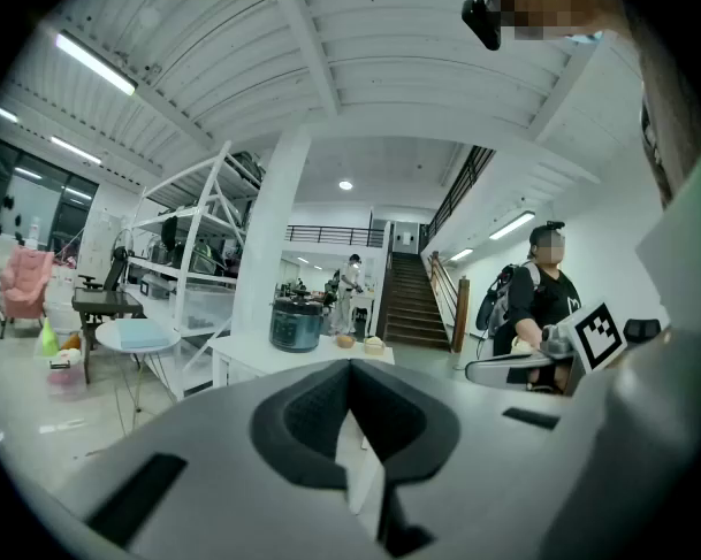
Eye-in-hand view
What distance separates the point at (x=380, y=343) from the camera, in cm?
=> roughly 91.6 cm
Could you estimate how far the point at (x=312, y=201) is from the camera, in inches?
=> roughly 309.1 in
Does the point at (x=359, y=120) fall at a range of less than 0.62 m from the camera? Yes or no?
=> no
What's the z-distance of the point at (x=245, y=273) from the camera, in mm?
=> roughly 1240 mm
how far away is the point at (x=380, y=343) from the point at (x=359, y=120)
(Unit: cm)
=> roughly 186.6 cm
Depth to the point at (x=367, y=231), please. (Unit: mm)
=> roughly 7412 mm
